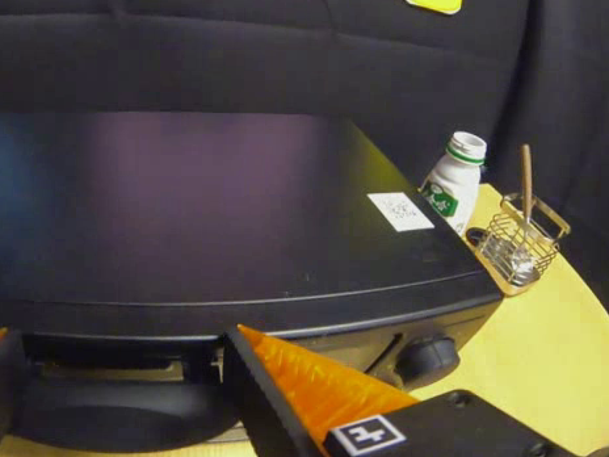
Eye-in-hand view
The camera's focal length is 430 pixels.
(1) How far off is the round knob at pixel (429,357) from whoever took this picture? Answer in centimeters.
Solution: 20.3 cm
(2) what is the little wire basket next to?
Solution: the wire basket is next to the white bottle, on the yellow table.
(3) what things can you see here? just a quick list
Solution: toaster oven, white bottle, wire basket, table, gripper, dark curtain
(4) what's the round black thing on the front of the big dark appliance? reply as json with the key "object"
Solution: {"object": "knob"}
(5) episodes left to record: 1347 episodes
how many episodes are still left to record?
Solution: there are 1347 episodes left to record.
